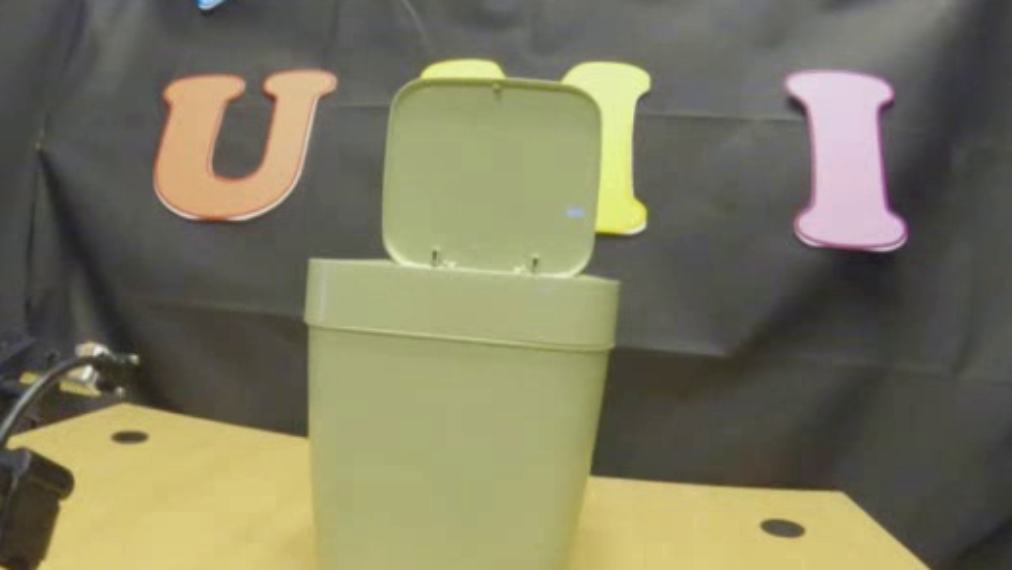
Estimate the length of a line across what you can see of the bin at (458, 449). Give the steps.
Physical span ≈ 18.7 cm
Edge pixels: (310, 343), (606, 371)
Apparent span = √((606 − 310)² + (371 − 343)²) = 297 px
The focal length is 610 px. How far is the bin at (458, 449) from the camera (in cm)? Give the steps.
Depth = focal length × physical span ÷ apparent span = 610 × 18.7 ÷ 297 = 38.4 cm
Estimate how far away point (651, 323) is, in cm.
81.1
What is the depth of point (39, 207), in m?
0.882
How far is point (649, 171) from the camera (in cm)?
80.2
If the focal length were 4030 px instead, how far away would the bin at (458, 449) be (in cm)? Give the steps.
Depth = focal length × physical span ÷ apparent span = 4030 × 18.7 ÷ 297 = 253.7 cm
